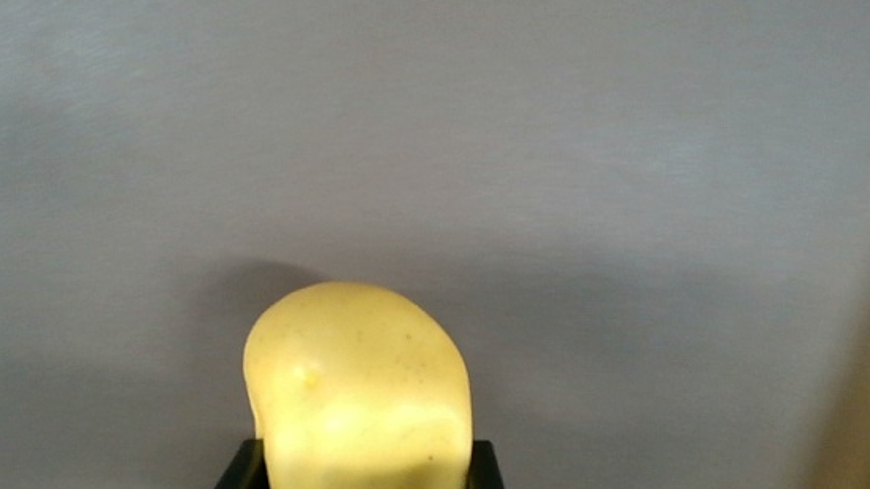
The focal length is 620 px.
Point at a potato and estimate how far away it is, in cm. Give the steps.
Position in the image: (358, 380)
Endpoints: (265, 462), (469, 462)
Span in pixels = 469 - 265 = 204 px
True span ≈ 4.5 cm
Depth = focal length * true span / span in pixels = 620 * 4.5 / 204 = 13.7 cm
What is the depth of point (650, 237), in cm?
19.1
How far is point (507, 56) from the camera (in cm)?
17.7
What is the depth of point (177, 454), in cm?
18.3
